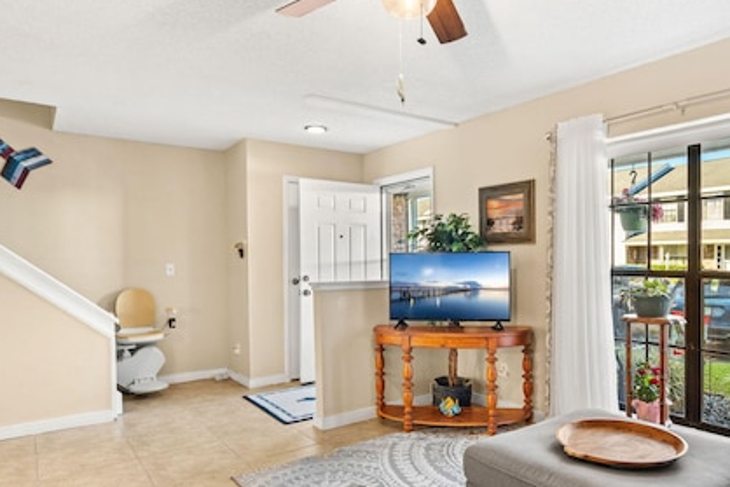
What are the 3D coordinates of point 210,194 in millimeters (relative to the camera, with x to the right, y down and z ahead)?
(-1587, -502, 5689)

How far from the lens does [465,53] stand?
2946mm

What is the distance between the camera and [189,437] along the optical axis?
12.3 ft

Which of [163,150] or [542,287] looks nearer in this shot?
[542,287]

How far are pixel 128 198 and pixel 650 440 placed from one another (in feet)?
16.1

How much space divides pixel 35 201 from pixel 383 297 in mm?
3175

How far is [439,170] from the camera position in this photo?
15.1 ft

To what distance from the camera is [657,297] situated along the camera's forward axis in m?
2.80

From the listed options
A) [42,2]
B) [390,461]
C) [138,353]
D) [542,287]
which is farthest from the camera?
[138,353]

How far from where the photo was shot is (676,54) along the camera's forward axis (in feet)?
9.33

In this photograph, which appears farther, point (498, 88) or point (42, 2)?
point (498, 88)

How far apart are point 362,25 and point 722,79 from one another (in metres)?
1.95

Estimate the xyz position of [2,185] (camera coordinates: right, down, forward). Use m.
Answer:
(-3.00, -0.47, 4.75)

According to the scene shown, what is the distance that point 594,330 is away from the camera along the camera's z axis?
3.11 metres

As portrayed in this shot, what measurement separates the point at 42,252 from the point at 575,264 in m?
4.48

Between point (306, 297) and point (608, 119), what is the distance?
3.30 m

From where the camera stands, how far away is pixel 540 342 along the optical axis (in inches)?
143

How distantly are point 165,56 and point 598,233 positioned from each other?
2779 mm

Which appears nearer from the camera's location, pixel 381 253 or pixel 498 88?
pixel 498 88

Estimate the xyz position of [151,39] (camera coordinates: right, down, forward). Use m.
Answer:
(-1.10, -1.07, 2.92)

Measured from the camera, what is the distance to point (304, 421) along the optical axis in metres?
3.95

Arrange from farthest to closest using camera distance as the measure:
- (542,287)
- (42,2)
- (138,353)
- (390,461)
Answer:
(138,353)
(542,287)
(390,461)
(42,2)

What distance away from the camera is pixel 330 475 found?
115 inches
